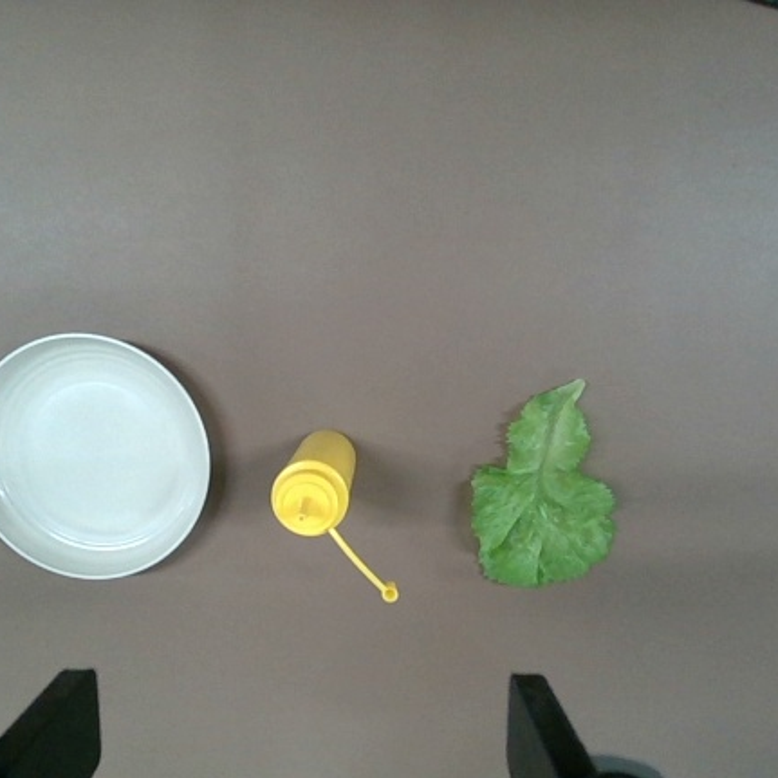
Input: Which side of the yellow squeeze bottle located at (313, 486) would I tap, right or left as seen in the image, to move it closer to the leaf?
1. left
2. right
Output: 1. left
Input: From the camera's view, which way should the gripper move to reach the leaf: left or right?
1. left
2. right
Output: 2. right
